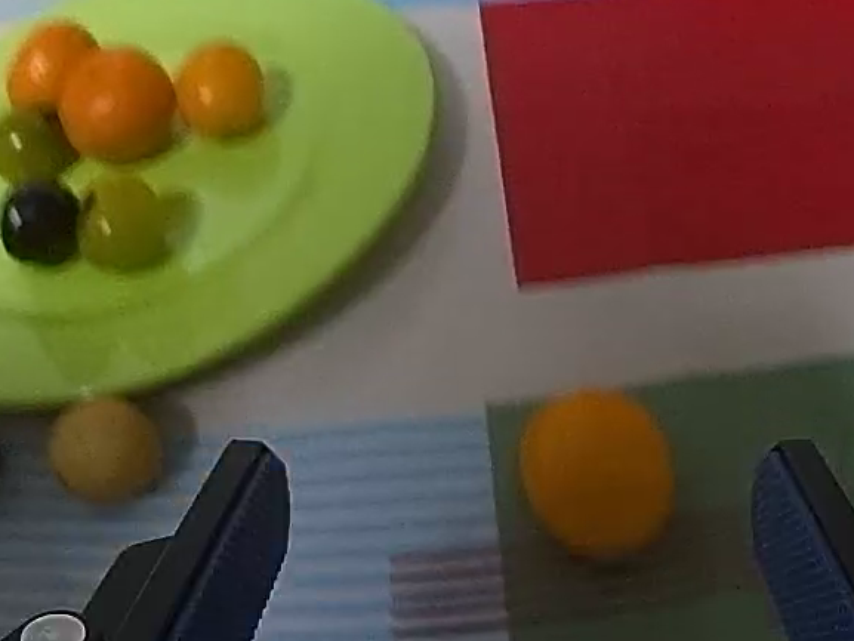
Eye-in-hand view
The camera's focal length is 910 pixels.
Horizontally in the image, is the yellow fruit at (592, 458) on the left or the right of the green plate at (280, 210)? Answer: right
So to get the green plate at (280, 210) to the yellow fruit at (592, 458), are we moving it closer to the camera or farther from the camera? Answer: closer
Compared to the green plate at (280, 210), which way vertically is the yellow fruit at (592, 458) in the image, down or up? Answer: down
